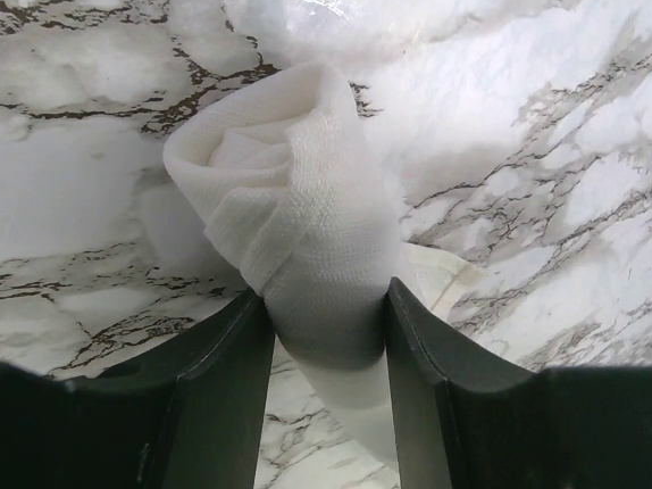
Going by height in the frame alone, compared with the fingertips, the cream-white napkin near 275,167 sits higher.
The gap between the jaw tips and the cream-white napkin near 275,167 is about 5.2 centimetres.
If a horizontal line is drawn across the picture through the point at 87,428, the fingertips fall above it.
